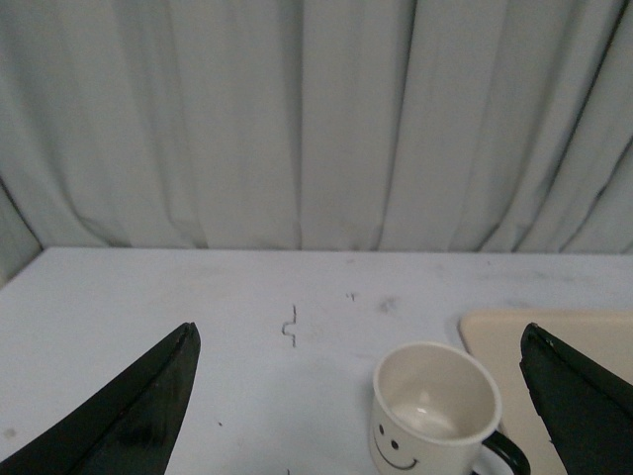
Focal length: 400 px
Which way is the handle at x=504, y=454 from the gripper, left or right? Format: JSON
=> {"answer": "right"}
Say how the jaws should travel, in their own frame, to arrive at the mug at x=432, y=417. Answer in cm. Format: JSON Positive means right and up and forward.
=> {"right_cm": 10.2, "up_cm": -26.1, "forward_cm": 16.4}
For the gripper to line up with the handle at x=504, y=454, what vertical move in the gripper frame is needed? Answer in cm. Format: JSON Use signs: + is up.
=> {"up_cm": -19.2}
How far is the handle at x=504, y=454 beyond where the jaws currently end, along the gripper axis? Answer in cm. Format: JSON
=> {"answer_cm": 8.3}
